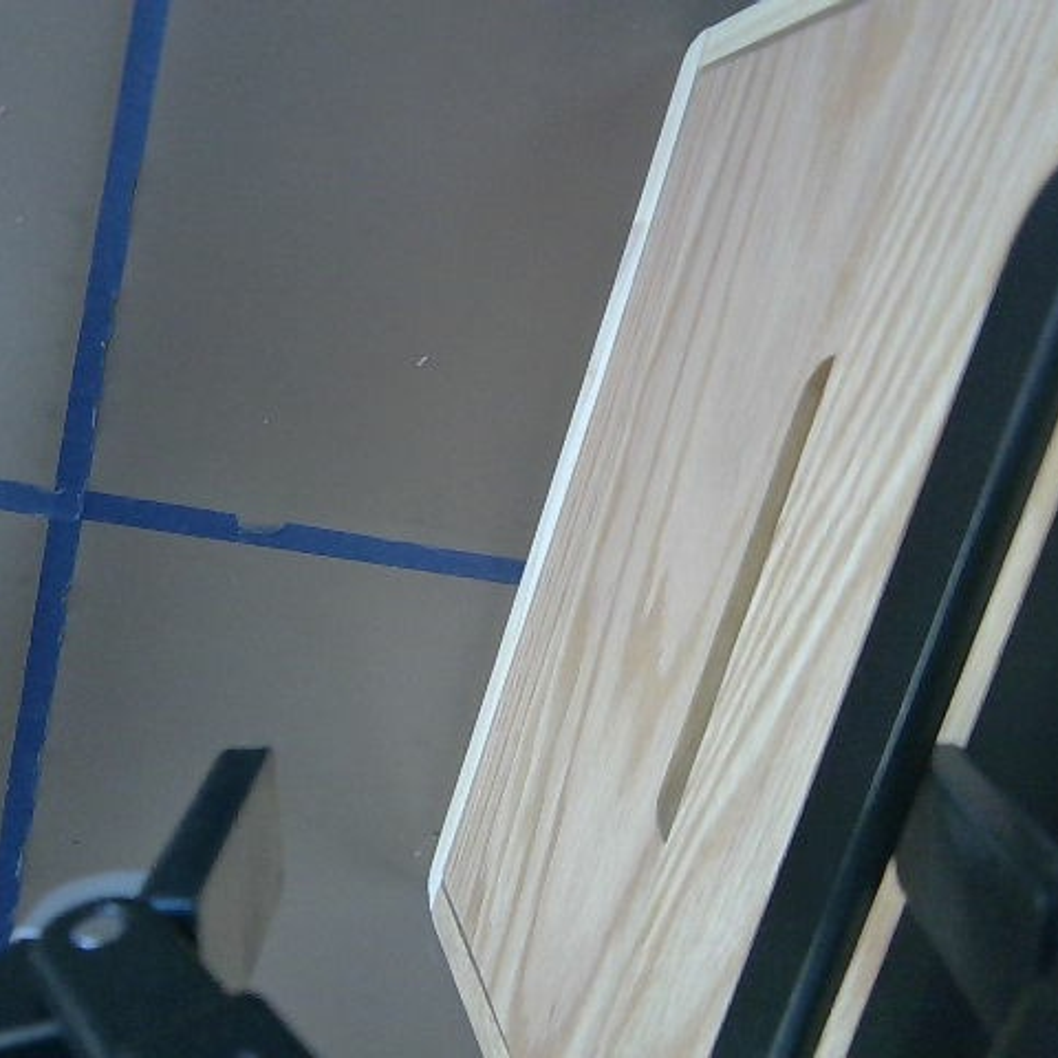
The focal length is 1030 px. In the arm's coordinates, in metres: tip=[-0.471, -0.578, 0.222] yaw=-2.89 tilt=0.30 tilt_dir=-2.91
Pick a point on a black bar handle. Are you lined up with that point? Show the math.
Black bar handle: pixel (988, 508)
Going straight down, the gripper lands at: (369, 511)
Error right in the picture ≈ 0.039 m
Error up in the picture ≈ 0.047 m
Picture right, in the arm's axes = (cos(yaw), sin(yaw)) = (cos(-2.89), sin(-2.89)) = (-0.969, -0.249)
Picture up, in the arm's axes = (-sin(yaw), cos(yaw)) = (0.249, -0.969)
Move = error right × picture right + error up × picture up = 0.039 × (-0.969, -0.249) + 0.047 × (0.249, -0.969) = (-0.026, -0.055) m
New position = tip + move = (-0.471, -0.578) + (-0.026, -0.055) = (-0.497, -0.633) m
Distance to move = √((-0.026)² + (-0.055)²) = 0.061 m
Lined up (within 0.02 m)? 0.061 ≥ 0.02, so no
